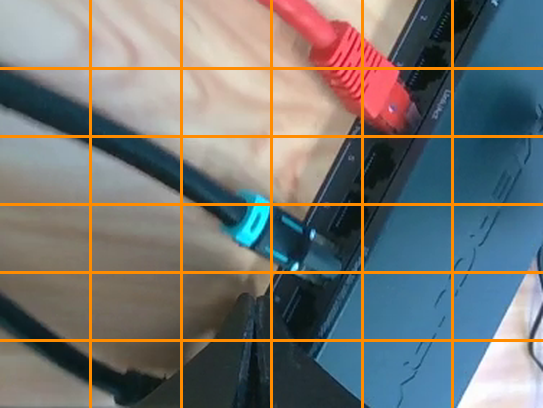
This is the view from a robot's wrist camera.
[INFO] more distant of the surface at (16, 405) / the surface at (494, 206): surface at (494, 206)
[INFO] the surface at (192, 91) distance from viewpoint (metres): 0.12
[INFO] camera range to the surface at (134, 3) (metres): 0.11
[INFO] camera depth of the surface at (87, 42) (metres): 0.10
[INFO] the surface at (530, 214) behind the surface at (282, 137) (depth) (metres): 0.05
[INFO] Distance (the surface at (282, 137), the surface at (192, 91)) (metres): 0.03
